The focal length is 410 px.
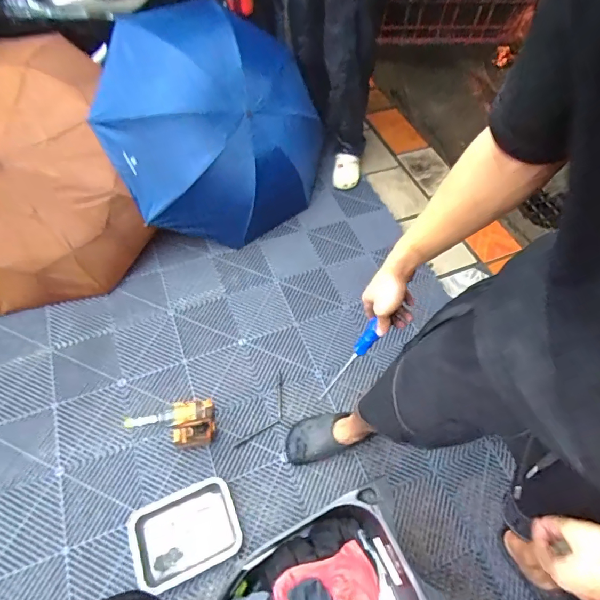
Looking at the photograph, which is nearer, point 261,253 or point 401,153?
point 261,253

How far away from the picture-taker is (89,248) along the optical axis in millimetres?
1359

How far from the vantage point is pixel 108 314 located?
1.44 metres

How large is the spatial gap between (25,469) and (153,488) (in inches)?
14.89

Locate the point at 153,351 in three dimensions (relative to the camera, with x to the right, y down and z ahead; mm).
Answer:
(-494, 171, 1396)

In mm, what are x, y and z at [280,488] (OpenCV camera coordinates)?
(-54, 527, 1181)

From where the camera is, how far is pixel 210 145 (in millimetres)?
1340

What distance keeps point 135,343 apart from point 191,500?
0.54 meters

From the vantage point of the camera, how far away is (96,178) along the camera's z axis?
130.7 centimetres

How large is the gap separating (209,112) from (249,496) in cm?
116.0

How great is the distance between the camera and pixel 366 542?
97.5 centimetres

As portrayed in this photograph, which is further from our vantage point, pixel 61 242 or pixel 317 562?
pixel 61 242

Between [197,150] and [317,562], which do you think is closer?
[317,562]

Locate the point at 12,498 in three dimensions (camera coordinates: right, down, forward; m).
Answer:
(-0.786, 0.539, 1.151)

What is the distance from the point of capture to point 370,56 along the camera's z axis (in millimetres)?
1461

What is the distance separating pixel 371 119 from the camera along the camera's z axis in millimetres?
2116

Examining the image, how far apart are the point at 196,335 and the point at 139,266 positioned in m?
0.36

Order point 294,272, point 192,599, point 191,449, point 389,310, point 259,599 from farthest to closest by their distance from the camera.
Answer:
point 294,272, point 191,449, point 192,599, point 259,599, point 389,310

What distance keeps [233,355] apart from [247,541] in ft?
1.76

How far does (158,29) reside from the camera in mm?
1330

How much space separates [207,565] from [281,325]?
720mm

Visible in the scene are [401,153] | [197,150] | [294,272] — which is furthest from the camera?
[401,153]

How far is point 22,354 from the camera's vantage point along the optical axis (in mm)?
1368
